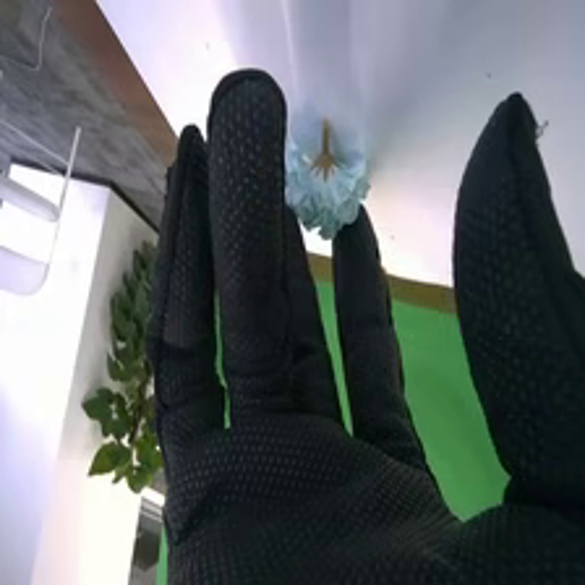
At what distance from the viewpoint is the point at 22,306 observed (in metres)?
2.445

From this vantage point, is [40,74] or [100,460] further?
[100,460]

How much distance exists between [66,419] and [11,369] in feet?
1.706

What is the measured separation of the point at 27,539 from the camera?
2183mm

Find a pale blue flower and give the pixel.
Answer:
(327, 184)

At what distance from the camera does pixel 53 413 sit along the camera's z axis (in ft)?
7.563

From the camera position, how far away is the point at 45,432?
2.287 metres

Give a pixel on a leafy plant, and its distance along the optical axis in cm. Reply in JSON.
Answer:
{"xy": [126, 379], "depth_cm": 268.2}

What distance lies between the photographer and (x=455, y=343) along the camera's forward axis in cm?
107.1

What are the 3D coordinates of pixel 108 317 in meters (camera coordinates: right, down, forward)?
(-1.676, 0.135, 2.626)

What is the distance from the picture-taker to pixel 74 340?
93.98 inches

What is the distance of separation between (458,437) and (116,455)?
8.956ft

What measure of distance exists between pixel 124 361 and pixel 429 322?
262.8 cm

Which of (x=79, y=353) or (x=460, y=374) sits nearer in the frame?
(x=460, y=374)

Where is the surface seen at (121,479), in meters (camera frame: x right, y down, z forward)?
(-1.655, 1.010, 2.785)

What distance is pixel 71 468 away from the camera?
239.1cm

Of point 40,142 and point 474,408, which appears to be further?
point 40,142

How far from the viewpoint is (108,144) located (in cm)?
212.0

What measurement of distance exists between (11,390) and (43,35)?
68.16 inches
